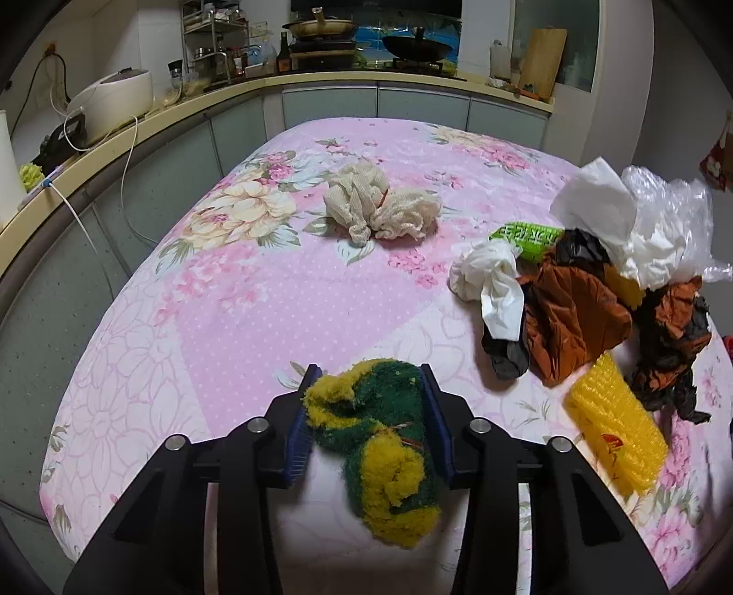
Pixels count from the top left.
Has the surface at column 245, row 352 got more than 6 cm of space between it and the camera? Reply YES or NO.
YES

Find which of the cream cloth wad at column 380, row 208 and the pink floral table at column 255, row 311 lies farther from the camera.
The cream cloth wad

the depth at the green wrapper at column 527, row 235?
16.8 cm

The surface at column 361, row 264 is how far from the camera?
17.8 cm

Find the distance between the surface at column 535, row 306 and the camera.
12.6 cm

Please determine whether the surface at column 156, row 408 is closer to the camera than the surface at column 380, row 100. Reply YES or NO.
YES

The surface at column 391, row 333: more than 30 cm from the lens or not? Reply YES or NO.
NO

